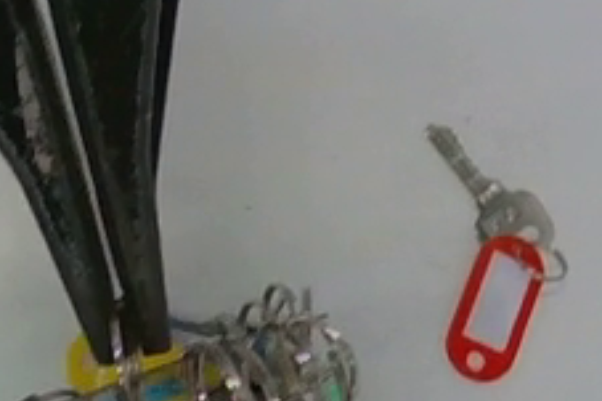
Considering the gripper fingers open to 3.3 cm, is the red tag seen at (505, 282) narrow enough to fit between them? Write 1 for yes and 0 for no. 1
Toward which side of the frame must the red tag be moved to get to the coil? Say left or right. Left
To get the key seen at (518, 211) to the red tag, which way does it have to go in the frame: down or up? Down
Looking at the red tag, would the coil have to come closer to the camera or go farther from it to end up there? Farther
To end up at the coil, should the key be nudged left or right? Left
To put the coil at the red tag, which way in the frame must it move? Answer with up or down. Up
